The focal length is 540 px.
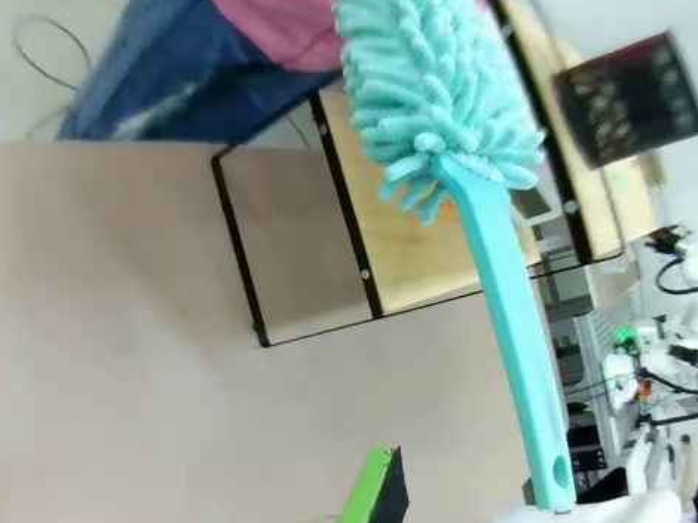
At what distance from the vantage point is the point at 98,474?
1.522 ft

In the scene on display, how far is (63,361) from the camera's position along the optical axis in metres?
0.466

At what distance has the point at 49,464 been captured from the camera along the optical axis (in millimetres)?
412

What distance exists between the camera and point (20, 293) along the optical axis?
43.6 cm

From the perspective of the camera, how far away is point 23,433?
39.7 cm

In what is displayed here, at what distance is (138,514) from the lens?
0.494 m

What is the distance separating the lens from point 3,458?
368 millimetres
